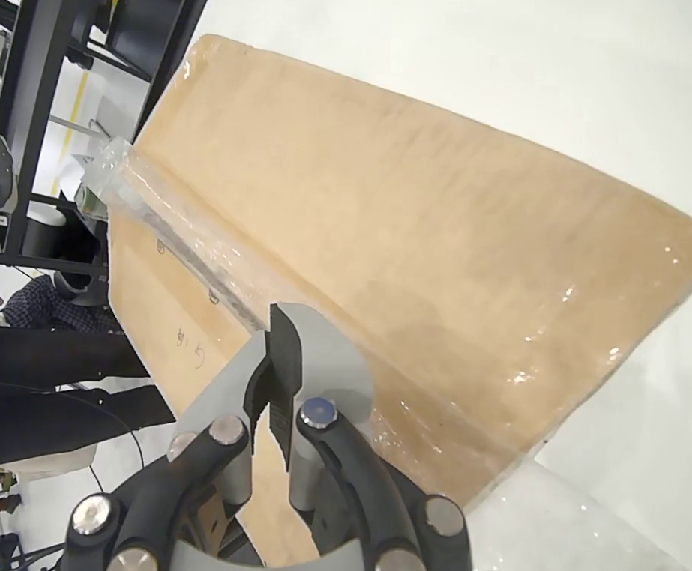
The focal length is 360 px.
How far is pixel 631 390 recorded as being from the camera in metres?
0.245

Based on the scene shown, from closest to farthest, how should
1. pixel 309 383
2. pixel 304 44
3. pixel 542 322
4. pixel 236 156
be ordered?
1. pixel 309 383
2. pixel 542 322
3. pixel 236 156
4. pixel 304 44

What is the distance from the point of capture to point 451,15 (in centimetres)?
32.8

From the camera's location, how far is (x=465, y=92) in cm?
31.3

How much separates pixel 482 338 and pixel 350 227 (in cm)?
6.8

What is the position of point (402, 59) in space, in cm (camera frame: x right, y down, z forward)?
(5.1, -20.4, 35.0)

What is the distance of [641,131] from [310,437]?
0.295 m

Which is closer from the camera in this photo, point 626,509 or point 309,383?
point 309,383

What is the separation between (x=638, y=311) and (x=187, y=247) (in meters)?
0.198

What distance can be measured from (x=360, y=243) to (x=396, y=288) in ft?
0.083

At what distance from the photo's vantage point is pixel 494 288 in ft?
0.427

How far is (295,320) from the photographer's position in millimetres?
104

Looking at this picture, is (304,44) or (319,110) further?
(304,44)

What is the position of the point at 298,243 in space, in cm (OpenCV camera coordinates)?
(-2.2, -1.7, 16.8)

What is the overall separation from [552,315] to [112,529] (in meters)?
0.128

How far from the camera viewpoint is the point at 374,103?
0.171m

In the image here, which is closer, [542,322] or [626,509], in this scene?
[542,322]

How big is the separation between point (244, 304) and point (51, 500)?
2483 millimetres

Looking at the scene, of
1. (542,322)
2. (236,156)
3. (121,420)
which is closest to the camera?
(542,322)

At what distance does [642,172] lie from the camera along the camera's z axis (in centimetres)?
25.2

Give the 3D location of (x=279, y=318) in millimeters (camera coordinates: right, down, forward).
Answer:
(-21, 12, 109)

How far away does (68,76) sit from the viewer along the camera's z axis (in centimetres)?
187.2

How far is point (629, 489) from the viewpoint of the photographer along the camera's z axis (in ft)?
0.786
